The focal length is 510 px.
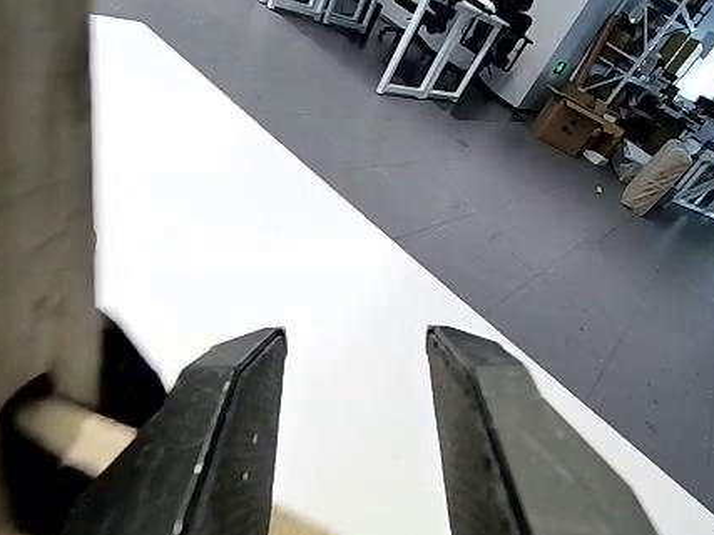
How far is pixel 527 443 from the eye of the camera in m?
0.060

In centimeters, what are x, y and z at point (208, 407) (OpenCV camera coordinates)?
(-2.0, 1.9, 6.6)

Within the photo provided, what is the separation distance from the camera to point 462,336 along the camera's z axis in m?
0.084

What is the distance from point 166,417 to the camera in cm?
6.6

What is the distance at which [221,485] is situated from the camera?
6.0 cm

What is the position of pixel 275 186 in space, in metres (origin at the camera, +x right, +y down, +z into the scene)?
(-0.062, -0.060, 0.390)

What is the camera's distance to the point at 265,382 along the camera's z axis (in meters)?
0.079

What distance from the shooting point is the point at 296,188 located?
40.2 centimetres

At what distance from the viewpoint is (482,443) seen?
62 millimetres

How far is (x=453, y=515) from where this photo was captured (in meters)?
0.072

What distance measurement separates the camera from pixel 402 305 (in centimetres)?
34.4

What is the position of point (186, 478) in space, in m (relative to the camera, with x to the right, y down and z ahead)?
(-0.020, 0.024, 0.057)
